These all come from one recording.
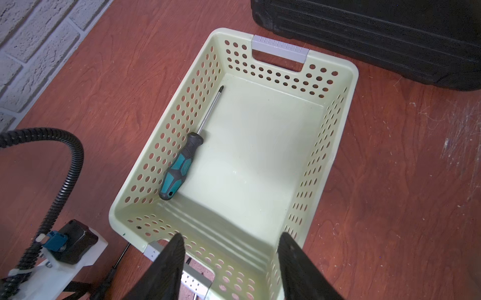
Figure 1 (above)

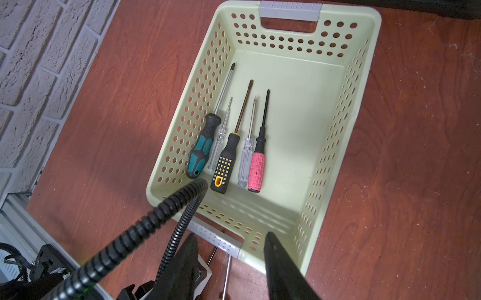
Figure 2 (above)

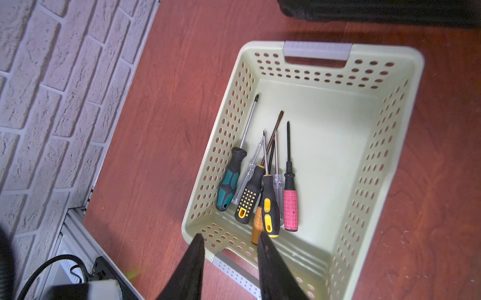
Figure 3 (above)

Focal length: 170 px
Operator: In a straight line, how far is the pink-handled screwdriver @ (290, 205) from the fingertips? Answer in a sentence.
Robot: Measured from the fingertips, the pink-handled screwdriver @ (290, 205) is 18.3cm away.
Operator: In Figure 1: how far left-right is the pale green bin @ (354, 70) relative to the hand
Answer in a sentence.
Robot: For the fingers to line up with the pale green bin @ (354, 70), the hand should shift 14.5cm to the right.
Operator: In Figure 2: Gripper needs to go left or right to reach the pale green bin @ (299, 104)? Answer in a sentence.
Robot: To line up with the pale green bin @ (299, 104), the gripper must shift right.
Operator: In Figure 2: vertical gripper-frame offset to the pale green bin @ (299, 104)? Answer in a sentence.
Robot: In the wrist view, the vertical jog that puts the tool tip in line with the pale green bin @ (299, 104) is 2.6cm up.
